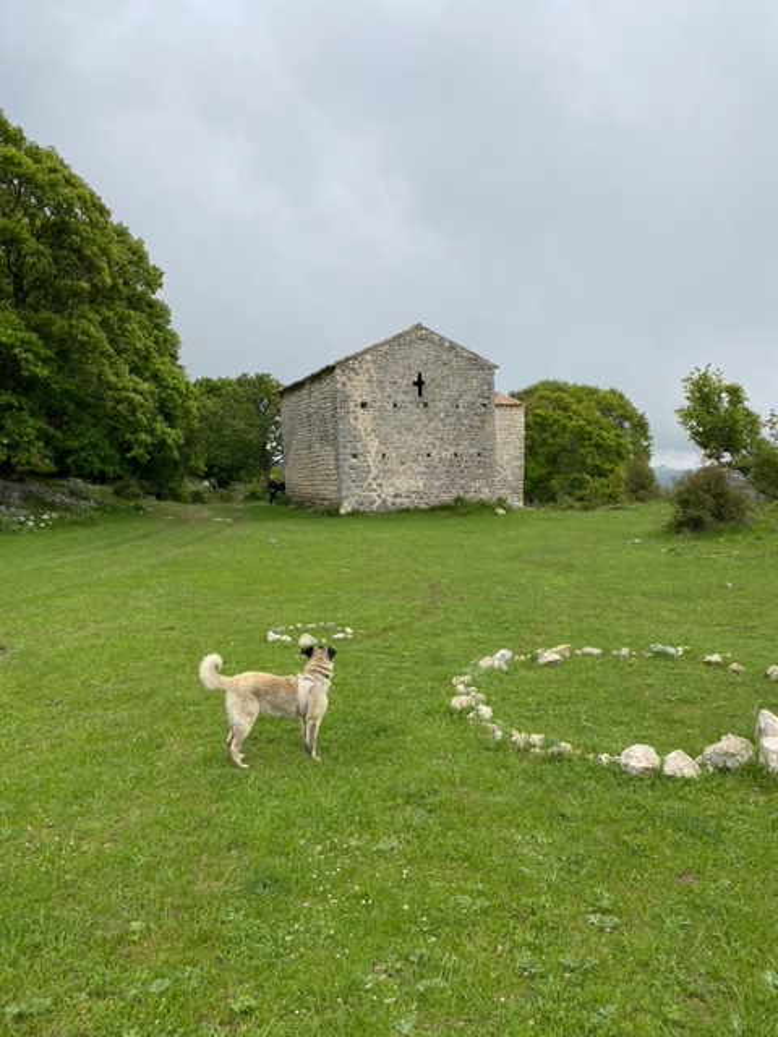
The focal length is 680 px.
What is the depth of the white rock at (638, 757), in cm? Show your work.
Opposite edges: (617, 759), (660, 759)
True span ≈ 39.4 cm
Span in the image = 660 - 617 = 43 px
Depth = focal length × true span / span in the image = 680 × 39.4 / 43 = 623.1 cm
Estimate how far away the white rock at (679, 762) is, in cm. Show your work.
Opposite edges: (661, 769), (701, 769)
True span ≈ 35.2 cm
Span in the image = 701 - 661 = 40 px
Depth = focal length × true span / span in the image = 680 × 35.2 / 40 = 598.4 cm
